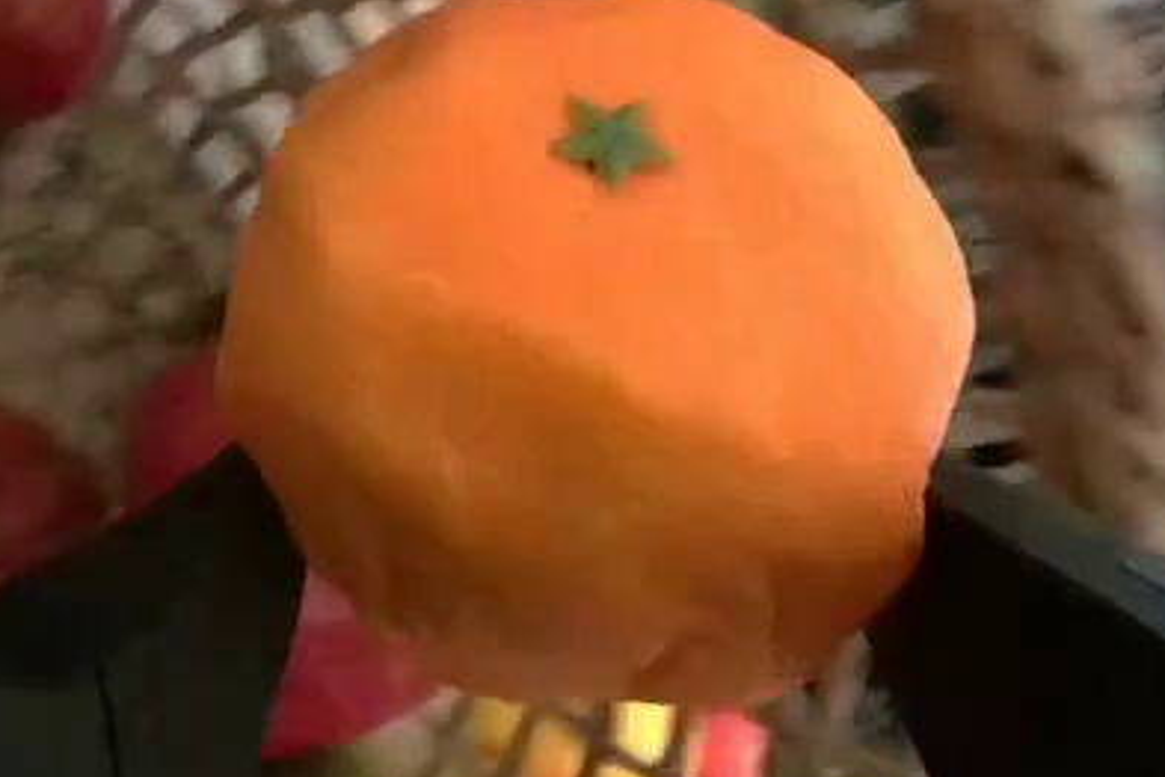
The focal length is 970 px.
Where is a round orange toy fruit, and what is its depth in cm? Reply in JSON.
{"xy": [600, 339], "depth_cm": 7.5}
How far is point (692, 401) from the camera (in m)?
0.074
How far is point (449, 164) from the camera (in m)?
0.082
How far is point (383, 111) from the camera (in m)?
0.085
